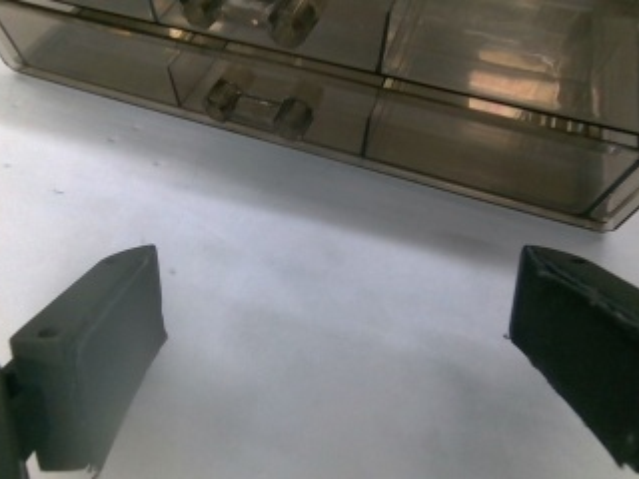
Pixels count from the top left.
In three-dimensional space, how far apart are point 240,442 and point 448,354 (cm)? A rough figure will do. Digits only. 6
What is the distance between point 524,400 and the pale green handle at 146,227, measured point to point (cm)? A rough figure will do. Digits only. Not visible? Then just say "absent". absent
